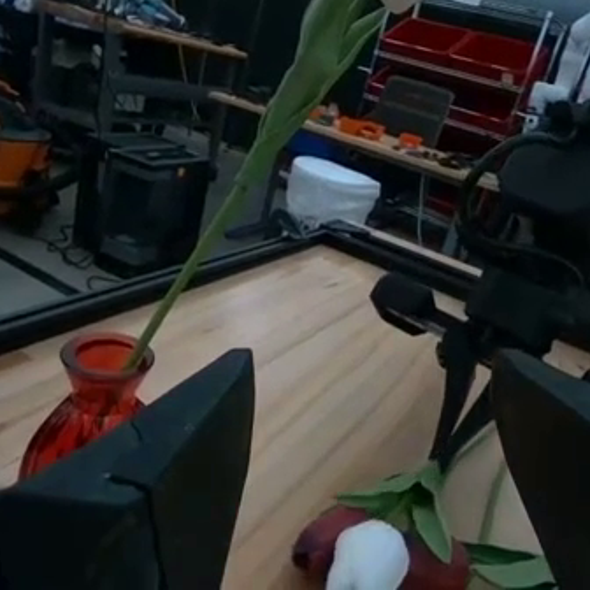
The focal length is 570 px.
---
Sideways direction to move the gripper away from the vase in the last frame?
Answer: Right.
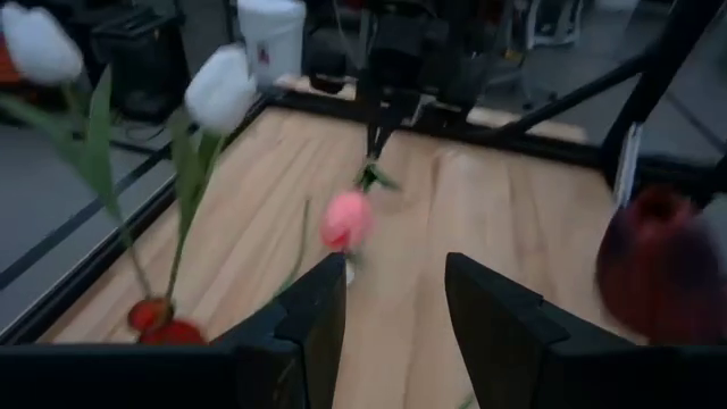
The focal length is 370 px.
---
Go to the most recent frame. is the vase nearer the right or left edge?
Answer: Right.
